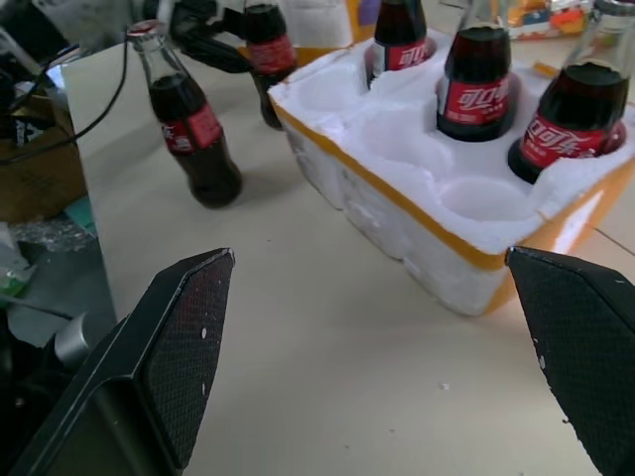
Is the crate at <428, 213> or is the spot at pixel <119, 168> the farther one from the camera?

The farther one is the spot at pixel <119, 168>.

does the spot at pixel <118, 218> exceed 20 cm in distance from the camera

Yes.

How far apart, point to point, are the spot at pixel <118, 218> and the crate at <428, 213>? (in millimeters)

Best guess: 339 mm.

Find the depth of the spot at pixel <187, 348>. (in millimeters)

Roughly 71 mm.

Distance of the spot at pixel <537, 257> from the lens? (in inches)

The camera is 3.5 in from the spot at pixel <537, 257>.

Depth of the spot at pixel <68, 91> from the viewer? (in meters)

The camera is 0.634 m from the spot at pixel <68, 91>.

